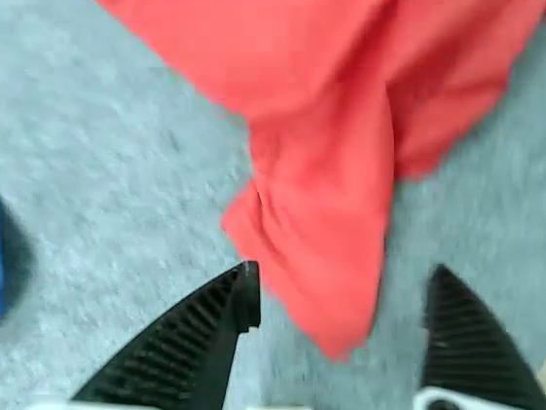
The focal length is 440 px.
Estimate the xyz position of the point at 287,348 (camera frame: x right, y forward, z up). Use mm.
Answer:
(9, 276, -89)

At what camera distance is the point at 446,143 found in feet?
0.82

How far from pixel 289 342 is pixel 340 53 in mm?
173

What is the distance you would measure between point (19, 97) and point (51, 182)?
5.3 centimetres

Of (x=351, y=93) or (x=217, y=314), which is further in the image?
(x=351, y=93)

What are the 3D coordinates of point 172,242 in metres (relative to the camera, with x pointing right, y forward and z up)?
(-0.062, 0.274, -0.023)

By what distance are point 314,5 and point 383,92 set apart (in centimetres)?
5.9

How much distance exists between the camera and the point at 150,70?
26.1 cm

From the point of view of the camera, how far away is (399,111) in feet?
0.81

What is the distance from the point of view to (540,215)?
0.26 meters

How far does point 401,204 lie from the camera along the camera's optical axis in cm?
26.3

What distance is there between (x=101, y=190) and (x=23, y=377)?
137 millimetres

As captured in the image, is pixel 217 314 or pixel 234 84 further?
pixel 234 84

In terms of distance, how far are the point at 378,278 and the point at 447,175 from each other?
0.07 metres

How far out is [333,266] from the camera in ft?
0.83

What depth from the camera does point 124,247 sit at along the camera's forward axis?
0.28m

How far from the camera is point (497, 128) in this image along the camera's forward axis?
25.5 cm

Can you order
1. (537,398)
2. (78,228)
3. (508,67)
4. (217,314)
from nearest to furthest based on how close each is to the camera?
(537,398) → (217,314) → (508,67) → (78,228)

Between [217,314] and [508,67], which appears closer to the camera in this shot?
[217,314]

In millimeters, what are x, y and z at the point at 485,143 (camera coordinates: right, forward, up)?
(123, 256, 36)

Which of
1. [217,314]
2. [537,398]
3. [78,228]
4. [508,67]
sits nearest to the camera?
[537,398]

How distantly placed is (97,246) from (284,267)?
4.64 inches

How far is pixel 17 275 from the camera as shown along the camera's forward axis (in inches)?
11.08
